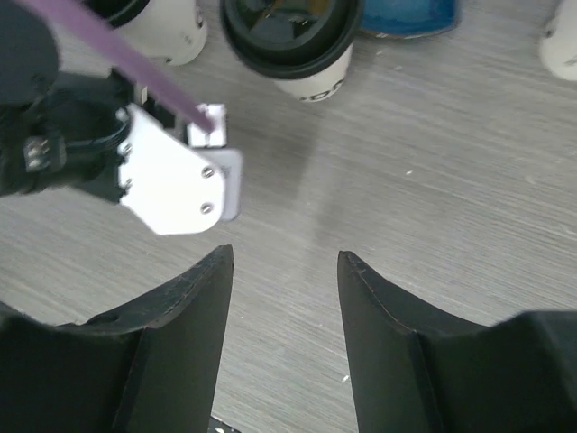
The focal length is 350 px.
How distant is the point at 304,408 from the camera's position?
330mm

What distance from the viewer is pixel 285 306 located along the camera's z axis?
1.085 feet

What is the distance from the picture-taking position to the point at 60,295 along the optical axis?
381mm

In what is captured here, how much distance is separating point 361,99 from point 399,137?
47mm

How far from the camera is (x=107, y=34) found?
8.8 cm

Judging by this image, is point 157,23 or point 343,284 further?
point 157,23

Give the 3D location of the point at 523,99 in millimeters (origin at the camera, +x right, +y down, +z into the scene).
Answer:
(191, -95, 285)

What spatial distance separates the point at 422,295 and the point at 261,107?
22.3 centimetres

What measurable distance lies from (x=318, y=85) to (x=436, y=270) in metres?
0.18

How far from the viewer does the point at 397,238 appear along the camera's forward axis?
309 mm

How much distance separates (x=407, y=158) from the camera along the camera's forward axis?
1.000 ft

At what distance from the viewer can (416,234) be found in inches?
12.02

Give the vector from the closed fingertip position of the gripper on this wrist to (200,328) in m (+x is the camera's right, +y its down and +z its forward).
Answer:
(-0.023, 0.014, -0.049)

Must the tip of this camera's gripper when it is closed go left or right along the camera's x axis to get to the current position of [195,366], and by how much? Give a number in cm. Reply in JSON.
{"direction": "left", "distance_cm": 2.3}

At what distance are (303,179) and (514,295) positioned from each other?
204mm

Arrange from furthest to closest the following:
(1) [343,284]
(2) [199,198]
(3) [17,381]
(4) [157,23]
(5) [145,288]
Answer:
(5) [145,288]
(4) [157,23]
(2) [199,198]
(1) [343,284]
(3) [17,381]

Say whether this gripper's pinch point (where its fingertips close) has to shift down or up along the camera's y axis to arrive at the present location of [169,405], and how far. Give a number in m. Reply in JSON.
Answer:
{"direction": "down", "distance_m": 0.023}

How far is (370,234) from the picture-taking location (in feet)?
1.03

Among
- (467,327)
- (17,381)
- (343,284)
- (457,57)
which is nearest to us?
(17,381)

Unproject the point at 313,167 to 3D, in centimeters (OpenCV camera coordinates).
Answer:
(2.1, -4.4, 32.2)

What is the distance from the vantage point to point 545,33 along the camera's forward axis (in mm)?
271

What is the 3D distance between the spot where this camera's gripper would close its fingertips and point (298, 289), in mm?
185

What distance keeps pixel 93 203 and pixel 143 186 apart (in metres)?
0.21

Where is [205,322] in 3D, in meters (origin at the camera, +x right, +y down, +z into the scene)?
(-0.025, 0.032, 0.105)

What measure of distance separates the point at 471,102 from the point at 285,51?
17.9cm

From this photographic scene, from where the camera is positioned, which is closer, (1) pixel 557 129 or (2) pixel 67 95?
(2) pixel 67 95

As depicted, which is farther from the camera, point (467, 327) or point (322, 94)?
point (322, 94)
